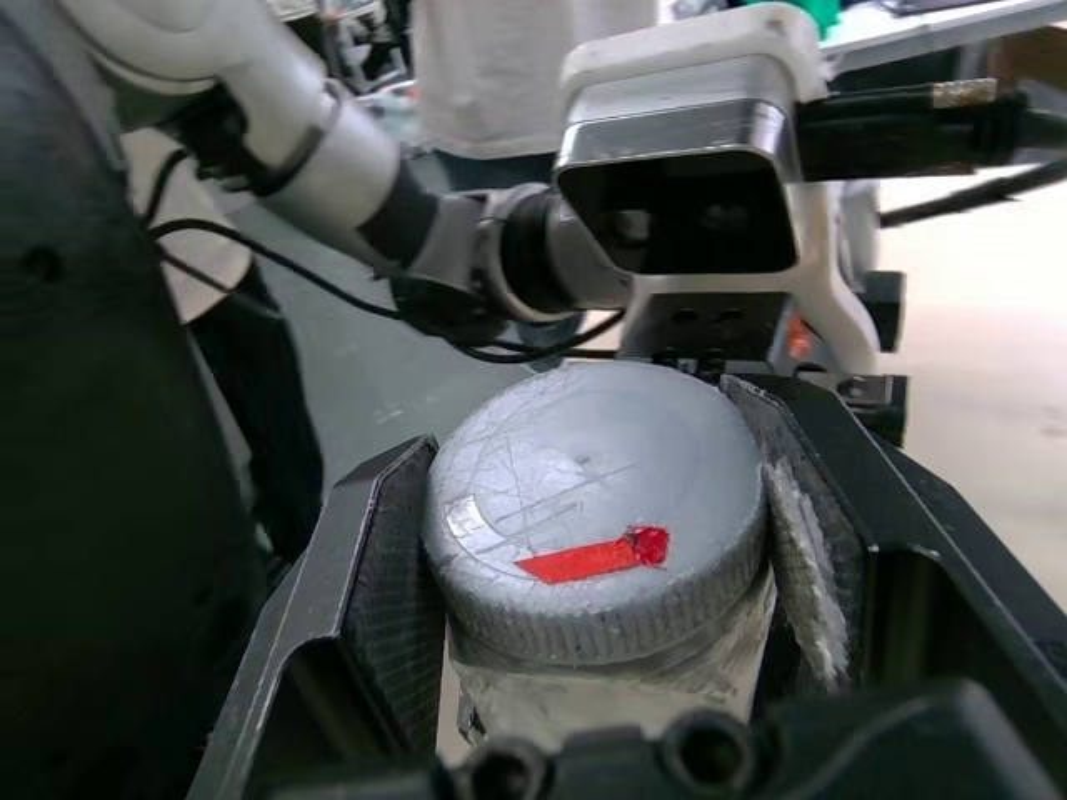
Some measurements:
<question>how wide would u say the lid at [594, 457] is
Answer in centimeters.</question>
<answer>4.2 cm.</answer>
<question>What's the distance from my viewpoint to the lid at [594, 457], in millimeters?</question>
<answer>85 mm.</answer>
